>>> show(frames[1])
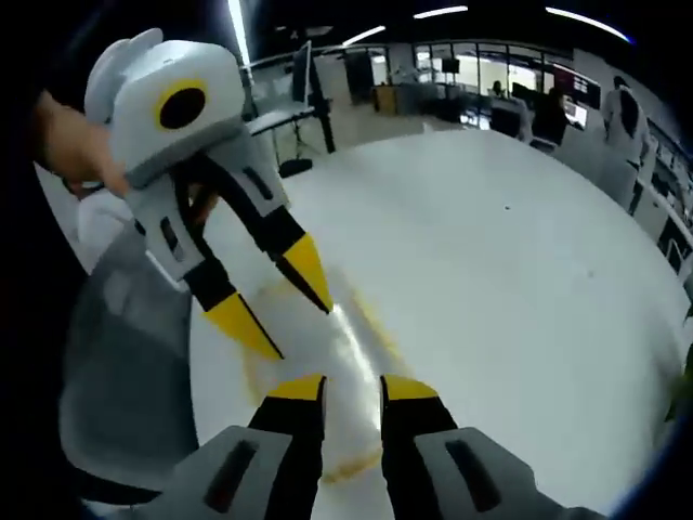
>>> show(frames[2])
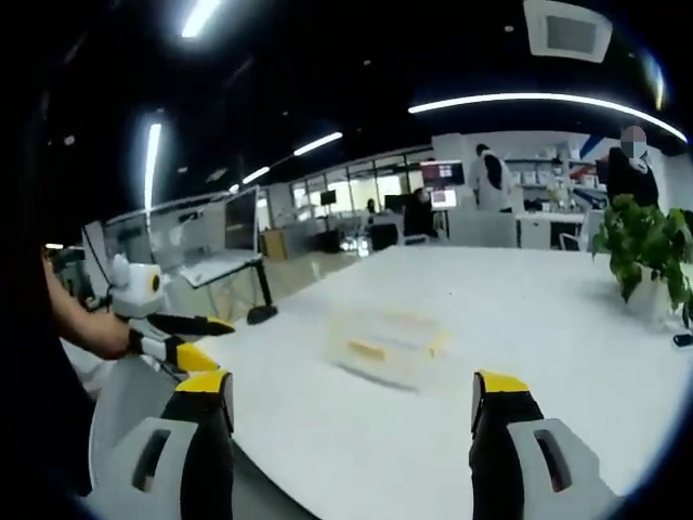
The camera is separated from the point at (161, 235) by 147.8 inches.
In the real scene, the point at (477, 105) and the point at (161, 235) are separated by 289.6 inches, point to point.
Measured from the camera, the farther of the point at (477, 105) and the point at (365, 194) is the point at (365, 194).
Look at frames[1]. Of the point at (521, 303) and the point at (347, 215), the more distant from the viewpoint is the point at (347, 215).
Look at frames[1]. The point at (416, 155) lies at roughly 22.5 inches from the camera.
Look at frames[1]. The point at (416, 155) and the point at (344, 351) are 22.0 inches apart.
